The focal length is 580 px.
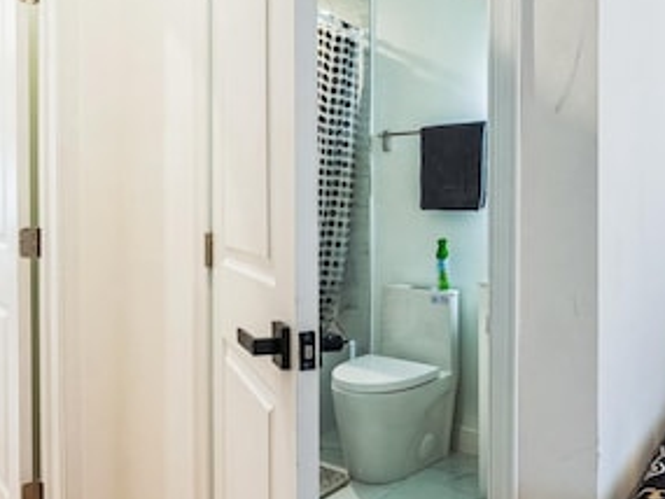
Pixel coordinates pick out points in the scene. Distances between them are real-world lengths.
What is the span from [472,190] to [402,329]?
2.47ft

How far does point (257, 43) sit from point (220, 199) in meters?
0.45

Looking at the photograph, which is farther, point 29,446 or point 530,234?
point 29,446

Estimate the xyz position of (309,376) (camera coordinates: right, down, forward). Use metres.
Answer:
(-0.04, 0.20, 0.94)

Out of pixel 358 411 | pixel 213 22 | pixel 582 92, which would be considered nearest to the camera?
pixel 582 92

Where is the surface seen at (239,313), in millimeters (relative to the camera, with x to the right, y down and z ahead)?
(-203, 133, 1231)

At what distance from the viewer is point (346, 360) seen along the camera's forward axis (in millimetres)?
2885

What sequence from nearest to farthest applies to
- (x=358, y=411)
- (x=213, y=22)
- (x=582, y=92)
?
(x=582, y=92) < (x=213, y=22) < (x=358, y=411)

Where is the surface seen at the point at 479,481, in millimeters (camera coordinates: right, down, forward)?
(592, 939, 2428)

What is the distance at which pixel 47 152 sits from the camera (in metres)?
1.67

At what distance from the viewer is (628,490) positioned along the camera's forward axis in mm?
1169

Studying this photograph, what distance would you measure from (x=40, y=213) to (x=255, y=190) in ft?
3.15

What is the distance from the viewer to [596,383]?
37.2 inches

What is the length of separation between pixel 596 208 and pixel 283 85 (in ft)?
1.77

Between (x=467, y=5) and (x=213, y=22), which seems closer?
(x=213, y=22)

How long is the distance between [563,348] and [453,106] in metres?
2.04

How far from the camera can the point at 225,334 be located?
4.50 feet

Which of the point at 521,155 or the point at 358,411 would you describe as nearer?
the point at 521,155

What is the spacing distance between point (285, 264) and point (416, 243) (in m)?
2.05

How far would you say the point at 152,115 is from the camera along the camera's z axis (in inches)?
67.5

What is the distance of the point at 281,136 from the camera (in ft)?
3.14

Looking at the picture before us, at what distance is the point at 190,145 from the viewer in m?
1.59

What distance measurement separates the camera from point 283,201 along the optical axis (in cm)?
95
